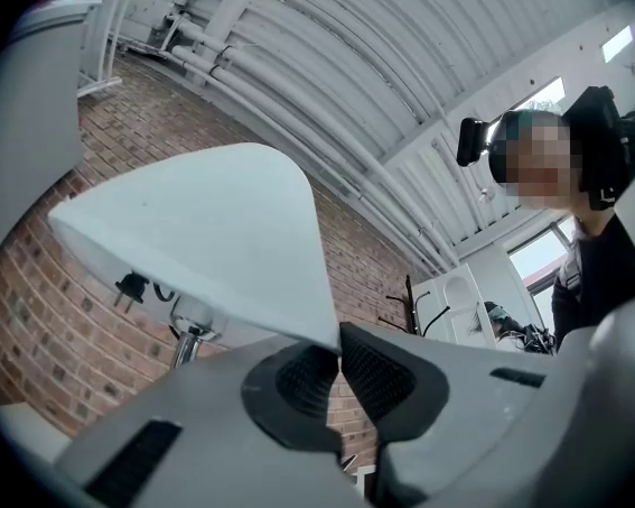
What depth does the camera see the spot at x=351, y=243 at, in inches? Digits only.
49.0
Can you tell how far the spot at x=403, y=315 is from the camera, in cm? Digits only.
124.3
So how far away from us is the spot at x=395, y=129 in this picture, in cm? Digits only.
119.9
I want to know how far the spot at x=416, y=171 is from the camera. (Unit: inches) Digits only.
57.1
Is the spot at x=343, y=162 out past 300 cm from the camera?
No.
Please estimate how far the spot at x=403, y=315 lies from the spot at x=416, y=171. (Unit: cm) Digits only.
142.3
